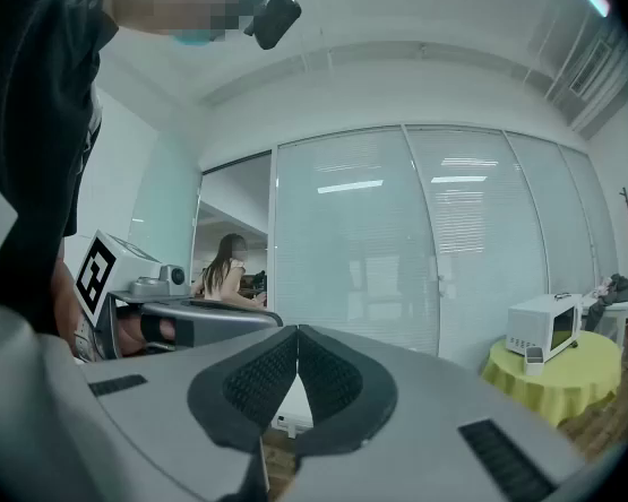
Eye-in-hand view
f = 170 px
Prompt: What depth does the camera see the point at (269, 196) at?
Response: ~1269 millimetres.

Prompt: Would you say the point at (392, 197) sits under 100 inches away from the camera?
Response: Yes.

